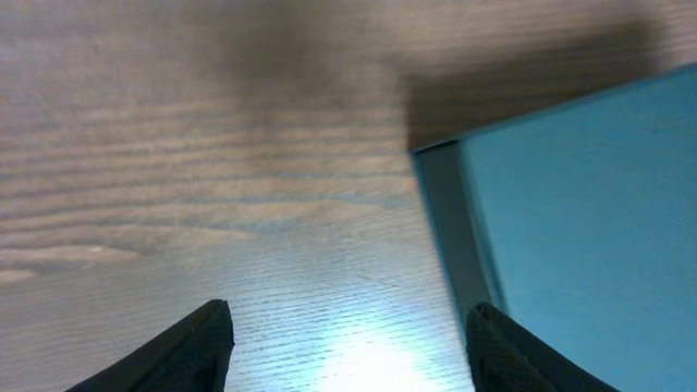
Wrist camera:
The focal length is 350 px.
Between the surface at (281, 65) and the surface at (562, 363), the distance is 8.8 inches.
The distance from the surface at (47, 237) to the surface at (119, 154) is 2.6 inches.
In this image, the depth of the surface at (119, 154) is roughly 8.7 inches.
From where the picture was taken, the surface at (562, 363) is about 2.5 inches away.
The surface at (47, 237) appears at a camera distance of 8.5 inches.
